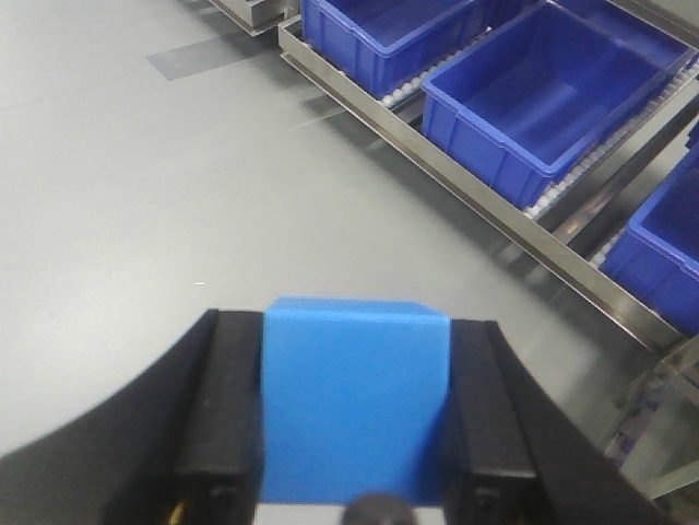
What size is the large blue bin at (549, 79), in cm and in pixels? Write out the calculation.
True size ~ 50.3 cm
Endpoints: (457, 160), (603, 33)
Size in the image = sqrt((603 - 457)**2 + (160 - 33)**2) = 194 px
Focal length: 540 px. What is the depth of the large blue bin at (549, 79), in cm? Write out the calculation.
Depth = focal length * true size / size in the image = 540 * 50.3 / 194 = 140.0 cm
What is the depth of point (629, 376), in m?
1.299
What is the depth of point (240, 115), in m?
1.588
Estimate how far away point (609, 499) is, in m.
0.074
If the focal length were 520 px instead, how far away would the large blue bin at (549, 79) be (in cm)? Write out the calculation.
Depth = focal length * true size / size in the image = 520 * 50.3 / 194 = 134.8 cm
